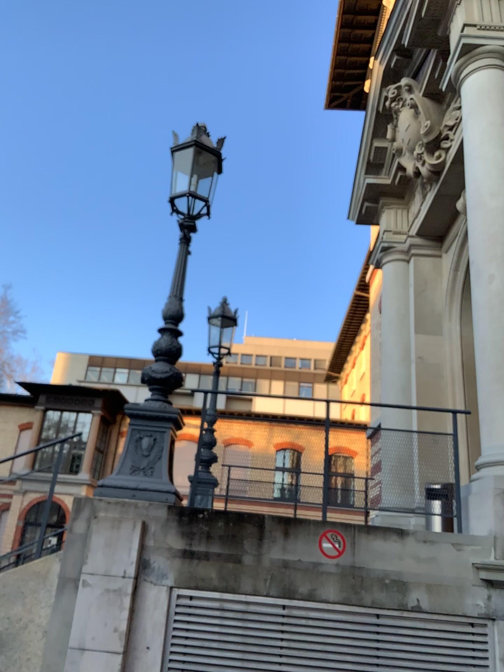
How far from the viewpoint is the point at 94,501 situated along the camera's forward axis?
4.19 m

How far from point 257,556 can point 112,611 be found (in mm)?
1052

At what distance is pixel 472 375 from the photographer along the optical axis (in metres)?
4.89

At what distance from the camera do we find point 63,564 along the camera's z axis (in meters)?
4.01

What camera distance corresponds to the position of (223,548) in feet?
13.3

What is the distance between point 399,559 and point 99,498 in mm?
2239

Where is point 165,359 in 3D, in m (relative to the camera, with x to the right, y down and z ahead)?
(-0.75, 0.27, 4.93)

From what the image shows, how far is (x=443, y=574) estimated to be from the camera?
3992 mm

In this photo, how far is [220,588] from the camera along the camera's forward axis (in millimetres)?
3986

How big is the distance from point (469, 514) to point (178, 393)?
8.32 ft

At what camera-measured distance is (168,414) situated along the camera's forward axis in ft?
15.5

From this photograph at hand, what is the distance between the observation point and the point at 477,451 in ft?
15.5

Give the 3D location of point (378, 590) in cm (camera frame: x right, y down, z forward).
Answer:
(90, 185, 398)

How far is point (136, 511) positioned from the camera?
4156 mm

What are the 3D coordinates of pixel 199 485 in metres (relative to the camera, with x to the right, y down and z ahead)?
(-0.43, 1.29, 4.64)

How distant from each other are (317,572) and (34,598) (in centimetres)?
206
